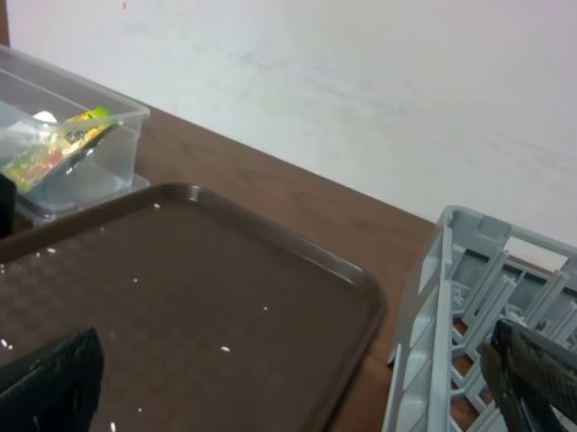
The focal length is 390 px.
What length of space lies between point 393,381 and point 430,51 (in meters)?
0.427

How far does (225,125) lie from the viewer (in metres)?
0.692

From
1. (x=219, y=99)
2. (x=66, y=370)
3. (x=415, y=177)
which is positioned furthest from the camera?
(x=219, y=99)

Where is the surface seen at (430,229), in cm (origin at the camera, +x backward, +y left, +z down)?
(-56.4, -20.6, 2.0)

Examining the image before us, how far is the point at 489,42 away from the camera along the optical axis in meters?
0.482

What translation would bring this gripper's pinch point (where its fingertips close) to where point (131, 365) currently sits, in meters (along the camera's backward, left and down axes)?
(-0.176, 0.109, 0.070)

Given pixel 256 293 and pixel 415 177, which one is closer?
pixel 256 293

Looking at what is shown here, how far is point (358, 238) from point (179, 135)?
353mm

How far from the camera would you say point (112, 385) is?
0.838ft

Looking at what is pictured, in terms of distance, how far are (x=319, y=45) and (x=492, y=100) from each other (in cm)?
25.2

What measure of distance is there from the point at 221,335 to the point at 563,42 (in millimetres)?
499

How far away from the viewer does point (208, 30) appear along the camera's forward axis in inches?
25.45

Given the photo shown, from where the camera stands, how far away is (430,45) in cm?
51.1

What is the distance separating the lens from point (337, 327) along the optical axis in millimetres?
349

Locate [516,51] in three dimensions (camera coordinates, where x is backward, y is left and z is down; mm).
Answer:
(-473, -279, -202)

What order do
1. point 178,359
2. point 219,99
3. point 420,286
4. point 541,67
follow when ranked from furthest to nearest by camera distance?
point 219,99, point 541,67, point 420,286, point 178,359

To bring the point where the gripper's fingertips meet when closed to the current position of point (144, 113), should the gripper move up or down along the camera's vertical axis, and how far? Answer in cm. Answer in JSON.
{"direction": "up", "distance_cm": 14.5}

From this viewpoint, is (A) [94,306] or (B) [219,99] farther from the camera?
(B) [219,99]

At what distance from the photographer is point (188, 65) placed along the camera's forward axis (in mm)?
686

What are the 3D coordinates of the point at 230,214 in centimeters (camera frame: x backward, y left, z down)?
(-47.0, 7.0, -0.2)

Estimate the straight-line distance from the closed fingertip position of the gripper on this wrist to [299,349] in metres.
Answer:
0.235

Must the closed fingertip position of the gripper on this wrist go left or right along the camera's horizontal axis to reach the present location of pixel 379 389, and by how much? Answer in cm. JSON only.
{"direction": "right", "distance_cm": 7.1}

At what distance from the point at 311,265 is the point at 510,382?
337 millimetres

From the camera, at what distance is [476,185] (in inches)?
21.26

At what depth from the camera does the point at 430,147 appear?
55.0cm

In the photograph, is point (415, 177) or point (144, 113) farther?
point (415, 177)

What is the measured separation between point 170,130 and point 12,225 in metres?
0.354
